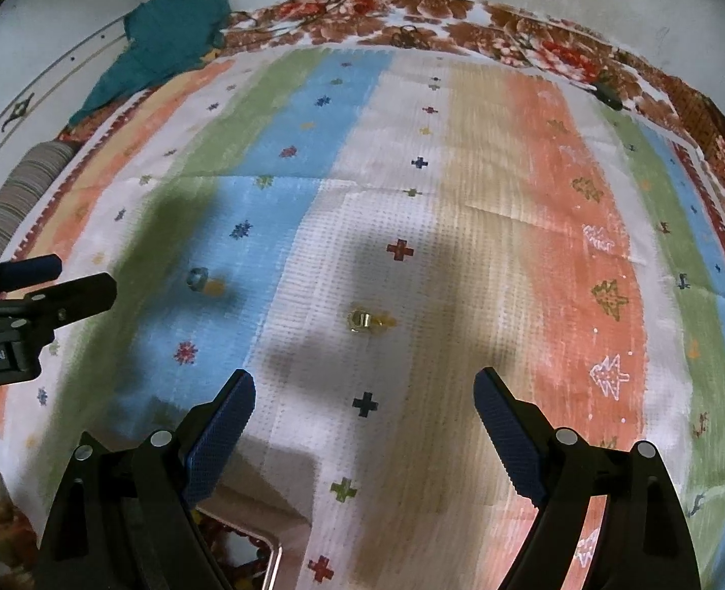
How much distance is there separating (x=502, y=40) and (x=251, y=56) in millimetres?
536

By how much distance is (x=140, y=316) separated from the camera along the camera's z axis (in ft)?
0.73

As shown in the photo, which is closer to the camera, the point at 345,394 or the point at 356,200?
the point at 345,394

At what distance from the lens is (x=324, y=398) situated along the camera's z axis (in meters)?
0.19

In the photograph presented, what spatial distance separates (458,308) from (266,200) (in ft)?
0.63

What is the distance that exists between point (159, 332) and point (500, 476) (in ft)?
0.89

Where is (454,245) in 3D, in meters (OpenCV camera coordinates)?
(0.071, -0.038, 0.233)

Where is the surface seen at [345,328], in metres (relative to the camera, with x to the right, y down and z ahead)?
(-0.011, 0.023, 0.210)

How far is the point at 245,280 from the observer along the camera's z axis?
235mm

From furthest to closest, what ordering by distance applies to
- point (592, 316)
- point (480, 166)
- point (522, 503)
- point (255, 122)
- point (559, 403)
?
point (255, 122) > point (480, 166) > point (592, 316) > point (559, 403) > point (522, 503)

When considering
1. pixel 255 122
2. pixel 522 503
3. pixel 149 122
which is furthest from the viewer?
pixel 149 122

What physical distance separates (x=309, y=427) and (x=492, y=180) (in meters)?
0.26

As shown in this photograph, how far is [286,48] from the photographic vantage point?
484 millimetres

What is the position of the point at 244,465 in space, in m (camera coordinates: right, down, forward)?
(-0.077, 0.110, 0.171)

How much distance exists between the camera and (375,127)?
316 millimetres

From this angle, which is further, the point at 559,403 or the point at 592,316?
the point at 592,316

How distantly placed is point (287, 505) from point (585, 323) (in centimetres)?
25.0

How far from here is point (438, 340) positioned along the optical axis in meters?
0.20

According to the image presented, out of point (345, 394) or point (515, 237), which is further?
point (515, 237)

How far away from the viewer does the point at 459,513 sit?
14.9 centimetres

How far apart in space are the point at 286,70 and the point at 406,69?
0.661ft

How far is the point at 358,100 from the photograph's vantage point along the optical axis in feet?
1.15

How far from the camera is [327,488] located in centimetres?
16.2
